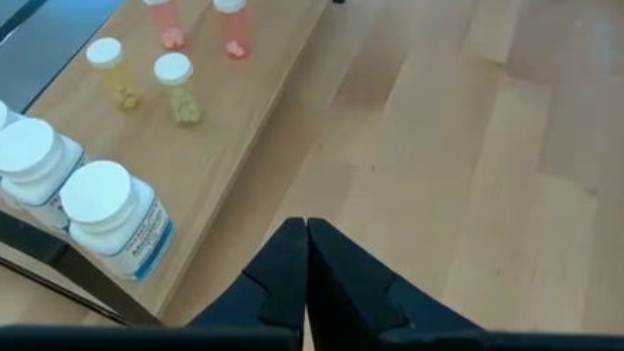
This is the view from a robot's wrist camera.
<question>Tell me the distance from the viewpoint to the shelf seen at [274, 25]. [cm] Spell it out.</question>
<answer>Forty-five centimetres.</answer>
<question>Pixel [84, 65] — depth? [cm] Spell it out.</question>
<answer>Forty centimetres.</answer>
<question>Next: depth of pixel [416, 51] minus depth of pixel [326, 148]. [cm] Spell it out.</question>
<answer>Eight centimetres.</answer>
